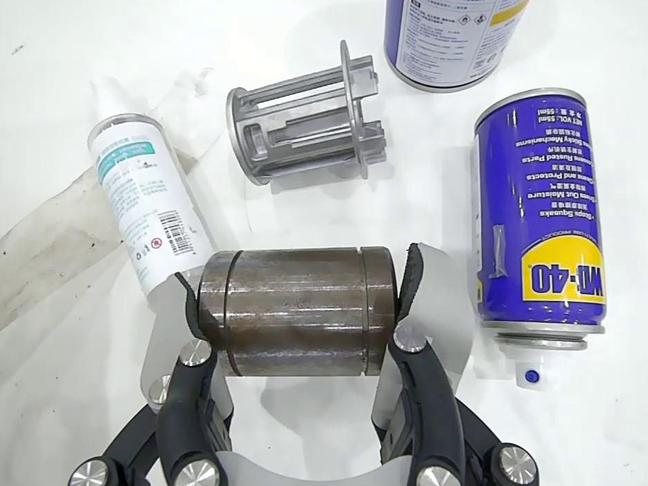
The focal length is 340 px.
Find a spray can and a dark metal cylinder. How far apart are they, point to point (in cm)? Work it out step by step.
Spray can: at (539, 218), depth ≈ 11.7 cm
Dark metal cylinder: at (295, 320), depth ≈ 10.7 cm
Offset across the image ≈ 9.4 cm
Depth offset = 11.7 - 10.7 = 1.0 cm
Total distance = √(offset across the image² + depth offset²) = √(9.4² + 1.0²) = 9.5 cm
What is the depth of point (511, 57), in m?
0.17
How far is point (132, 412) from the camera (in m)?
0.17
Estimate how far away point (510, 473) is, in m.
0.07
